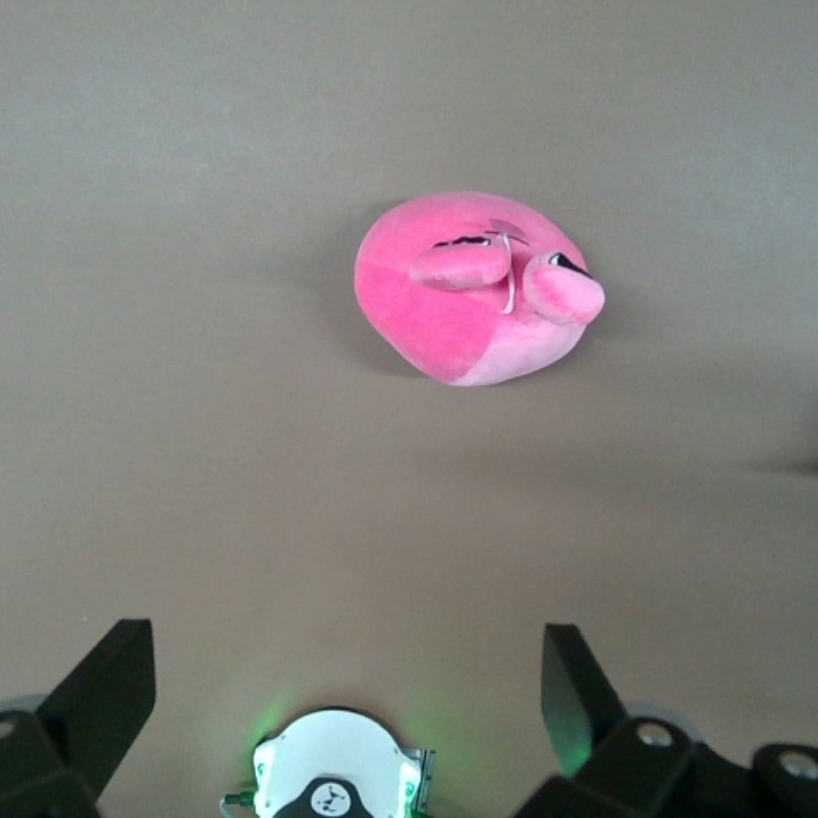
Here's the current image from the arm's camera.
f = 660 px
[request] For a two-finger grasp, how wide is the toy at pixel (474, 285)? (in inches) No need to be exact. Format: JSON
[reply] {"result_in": 7}
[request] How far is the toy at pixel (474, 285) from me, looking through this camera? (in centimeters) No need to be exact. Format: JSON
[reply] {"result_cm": 42}
